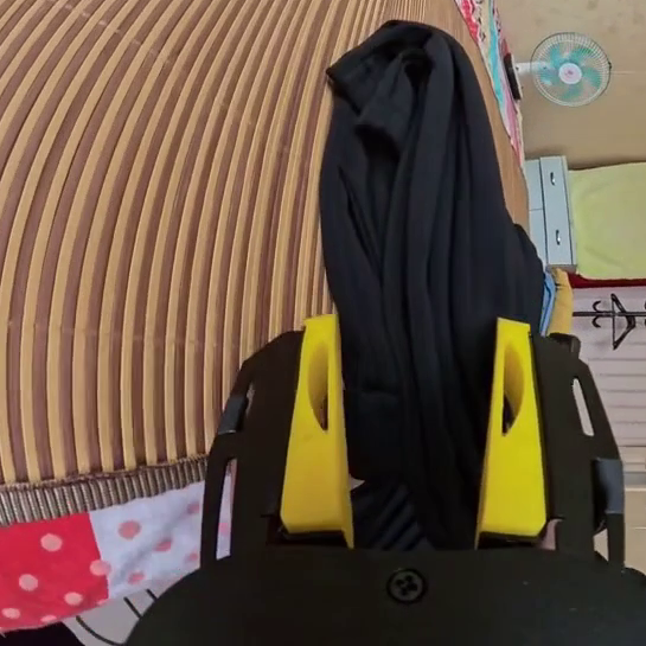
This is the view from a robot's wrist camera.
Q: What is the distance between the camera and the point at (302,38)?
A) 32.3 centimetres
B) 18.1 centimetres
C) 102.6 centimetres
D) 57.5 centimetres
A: B)
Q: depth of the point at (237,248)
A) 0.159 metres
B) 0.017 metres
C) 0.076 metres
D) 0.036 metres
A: A)
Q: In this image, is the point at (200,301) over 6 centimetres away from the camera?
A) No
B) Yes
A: B)
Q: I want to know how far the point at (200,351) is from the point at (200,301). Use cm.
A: 2.1 centimetres
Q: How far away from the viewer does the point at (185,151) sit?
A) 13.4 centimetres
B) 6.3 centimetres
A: A)
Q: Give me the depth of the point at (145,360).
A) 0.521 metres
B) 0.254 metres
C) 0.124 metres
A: C)
